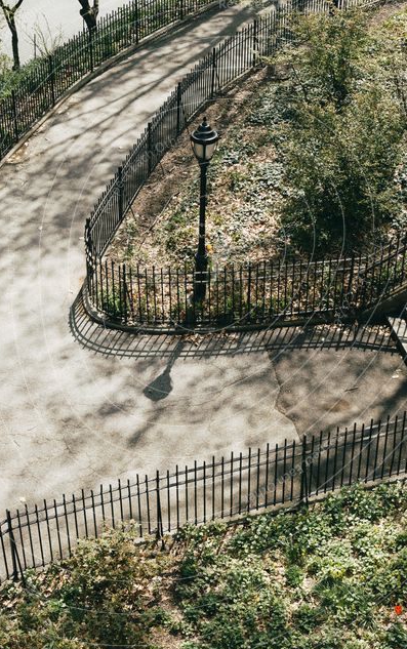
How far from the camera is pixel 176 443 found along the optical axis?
16.4 meters

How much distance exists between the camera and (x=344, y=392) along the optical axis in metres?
17.0

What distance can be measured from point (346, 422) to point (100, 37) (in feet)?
49.7

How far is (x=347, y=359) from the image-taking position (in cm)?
1767

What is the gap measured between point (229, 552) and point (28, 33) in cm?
2133

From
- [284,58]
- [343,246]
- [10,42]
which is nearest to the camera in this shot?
[343,246]

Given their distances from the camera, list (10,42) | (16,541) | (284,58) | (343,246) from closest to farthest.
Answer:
(16,541)
(343,246)
(284,58)
(10,42)

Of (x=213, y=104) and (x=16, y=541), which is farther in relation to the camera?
(x=213, y=104)

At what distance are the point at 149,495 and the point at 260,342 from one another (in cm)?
399

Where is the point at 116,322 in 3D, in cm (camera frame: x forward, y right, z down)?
(1892, -164, -4)

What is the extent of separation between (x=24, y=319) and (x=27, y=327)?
244mm

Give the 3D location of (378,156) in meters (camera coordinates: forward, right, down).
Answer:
(19.85, 3.49, -3.35)

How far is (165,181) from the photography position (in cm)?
2201

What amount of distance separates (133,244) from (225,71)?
23.1 ft

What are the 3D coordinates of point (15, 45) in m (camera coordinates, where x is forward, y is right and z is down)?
(28.22, -5.31, -7.89)

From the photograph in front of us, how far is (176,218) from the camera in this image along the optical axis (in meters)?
20.9

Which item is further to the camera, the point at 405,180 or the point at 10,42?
the point at 10,42

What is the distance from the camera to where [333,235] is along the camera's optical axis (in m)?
19.6

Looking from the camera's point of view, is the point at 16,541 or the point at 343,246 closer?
the point at 16,541

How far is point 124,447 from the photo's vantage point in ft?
53.8

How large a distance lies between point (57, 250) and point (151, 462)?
6.13 m

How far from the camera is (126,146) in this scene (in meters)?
23.2

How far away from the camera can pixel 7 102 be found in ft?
80.3
